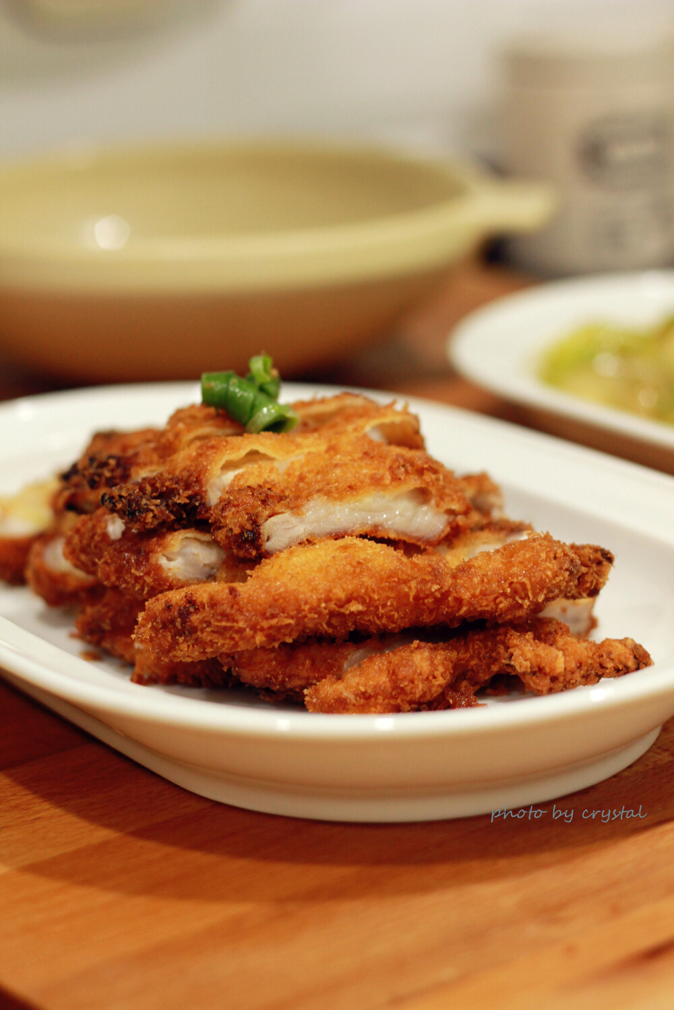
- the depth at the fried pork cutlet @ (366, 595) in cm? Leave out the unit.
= 40.4
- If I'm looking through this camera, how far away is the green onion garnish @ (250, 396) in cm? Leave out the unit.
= 44.9
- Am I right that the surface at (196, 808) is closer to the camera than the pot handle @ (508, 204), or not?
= Yes.
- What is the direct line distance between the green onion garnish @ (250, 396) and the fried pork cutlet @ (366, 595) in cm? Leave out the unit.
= 7.5
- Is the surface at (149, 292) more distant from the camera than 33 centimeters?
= Yes.
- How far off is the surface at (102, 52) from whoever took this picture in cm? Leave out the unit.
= 87.8
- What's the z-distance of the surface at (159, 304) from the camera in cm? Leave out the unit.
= 61.1
